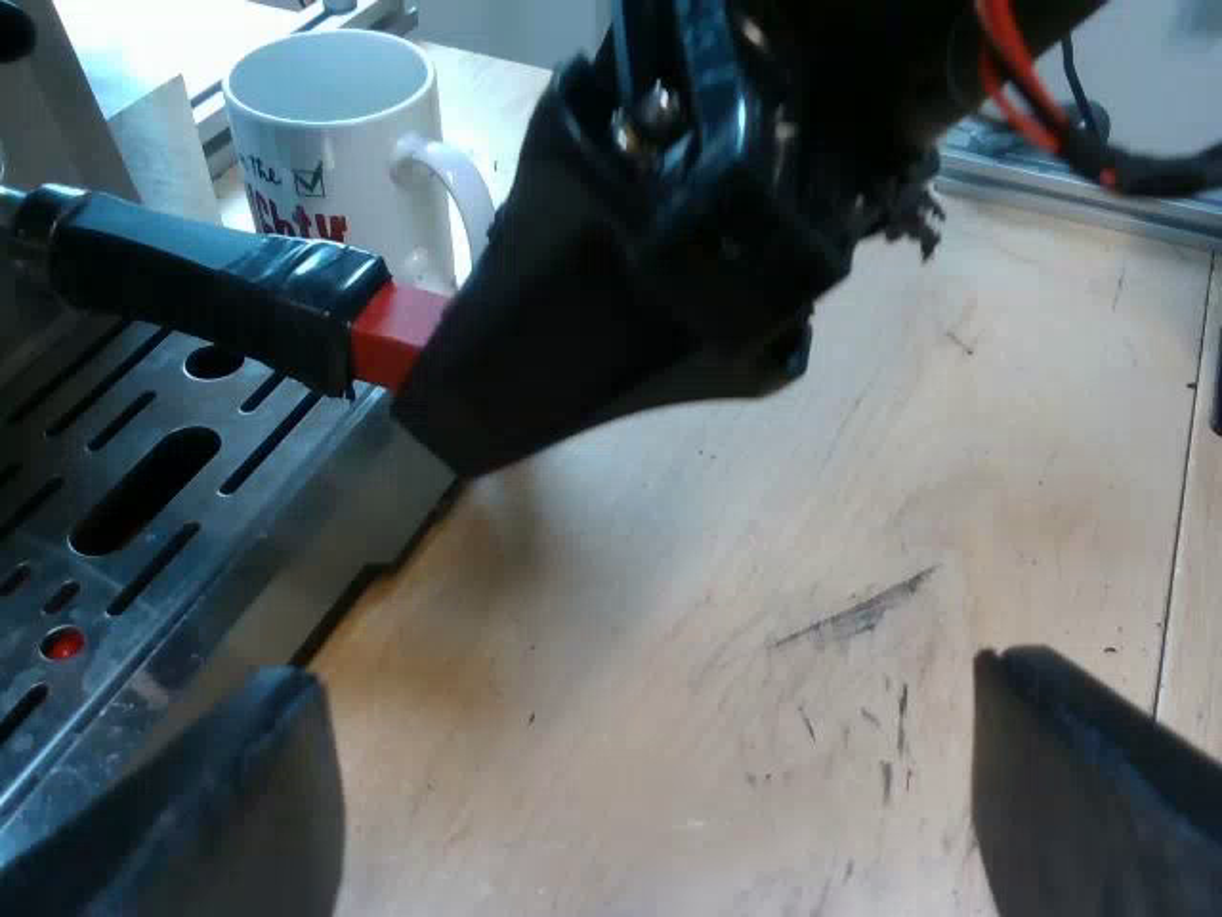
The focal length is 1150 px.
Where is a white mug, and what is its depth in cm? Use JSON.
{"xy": [346, 157], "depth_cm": 43.2}
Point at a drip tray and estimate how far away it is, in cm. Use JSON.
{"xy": [197, 505], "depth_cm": 33.8}
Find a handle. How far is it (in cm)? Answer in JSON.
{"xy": [440, 157], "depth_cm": 43.4}
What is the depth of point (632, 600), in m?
0.391
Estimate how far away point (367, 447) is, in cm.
36.3
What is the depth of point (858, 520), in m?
0.419
